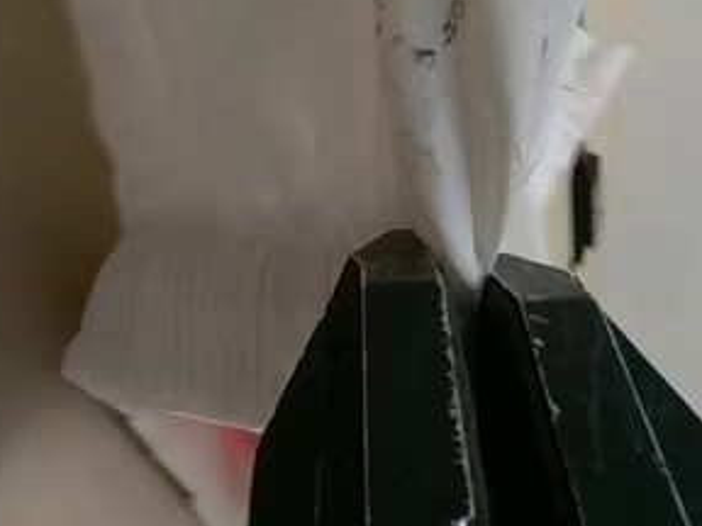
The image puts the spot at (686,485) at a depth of 62 millimetres.
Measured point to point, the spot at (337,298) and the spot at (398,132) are 15 millimetres apart.
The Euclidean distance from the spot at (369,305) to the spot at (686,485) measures 26 millimetres.
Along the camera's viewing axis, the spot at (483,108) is 79 millimetres out.
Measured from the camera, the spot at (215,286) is 123 millimetres away.
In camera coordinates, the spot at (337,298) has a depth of 76 millimetres.
